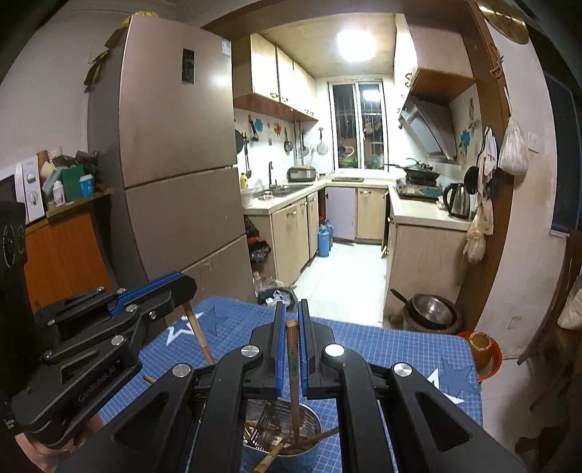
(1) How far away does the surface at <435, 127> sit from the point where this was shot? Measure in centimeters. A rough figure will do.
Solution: 128 cm
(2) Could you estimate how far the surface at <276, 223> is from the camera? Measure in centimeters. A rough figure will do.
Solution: 157 cm
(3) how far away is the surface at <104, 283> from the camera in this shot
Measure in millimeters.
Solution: 675 mm
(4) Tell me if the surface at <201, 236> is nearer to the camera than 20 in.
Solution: no
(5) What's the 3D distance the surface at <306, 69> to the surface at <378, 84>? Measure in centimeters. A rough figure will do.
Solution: 102 cm
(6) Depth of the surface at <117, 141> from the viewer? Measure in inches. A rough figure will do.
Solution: 19 in
